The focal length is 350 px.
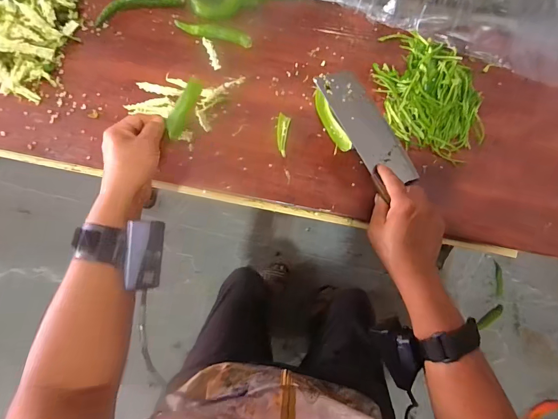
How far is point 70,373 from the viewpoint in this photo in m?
0.327

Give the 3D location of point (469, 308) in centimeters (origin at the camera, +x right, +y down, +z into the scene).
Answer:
(63.1, 32.6, 113.8)

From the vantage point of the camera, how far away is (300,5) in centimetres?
59.3

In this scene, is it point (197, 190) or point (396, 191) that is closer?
point (396, 191)

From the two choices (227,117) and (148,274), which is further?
(227,117)

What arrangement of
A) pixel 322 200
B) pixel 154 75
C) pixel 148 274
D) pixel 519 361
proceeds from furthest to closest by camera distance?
pixel 519 361, pixel 154 75, pixel 322 200, pixel 148 274

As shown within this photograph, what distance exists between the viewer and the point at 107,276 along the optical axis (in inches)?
14.34

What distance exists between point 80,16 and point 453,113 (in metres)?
0.620

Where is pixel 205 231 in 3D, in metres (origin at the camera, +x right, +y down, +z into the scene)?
(-0.248, 0.071, 1.219)

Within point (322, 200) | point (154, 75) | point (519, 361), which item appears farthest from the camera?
point (519, 361)

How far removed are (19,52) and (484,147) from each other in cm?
70.4

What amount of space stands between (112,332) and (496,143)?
1.833 feet

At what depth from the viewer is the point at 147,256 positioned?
357 millimetres

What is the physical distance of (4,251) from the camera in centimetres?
122.8

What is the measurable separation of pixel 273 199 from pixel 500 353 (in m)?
1.027

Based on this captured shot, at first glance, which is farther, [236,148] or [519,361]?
[519,361]

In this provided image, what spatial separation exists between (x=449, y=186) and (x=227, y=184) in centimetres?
31.2

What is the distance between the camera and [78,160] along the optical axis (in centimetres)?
50.2

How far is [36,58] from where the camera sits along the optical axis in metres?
0.543

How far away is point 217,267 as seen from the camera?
3.958ft

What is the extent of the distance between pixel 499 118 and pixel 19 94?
2.381ft

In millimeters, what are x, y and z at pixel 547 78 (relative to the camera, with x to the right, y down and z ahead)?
(431, -212, 533)

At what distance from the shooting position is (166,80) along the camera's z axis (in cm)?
54.8
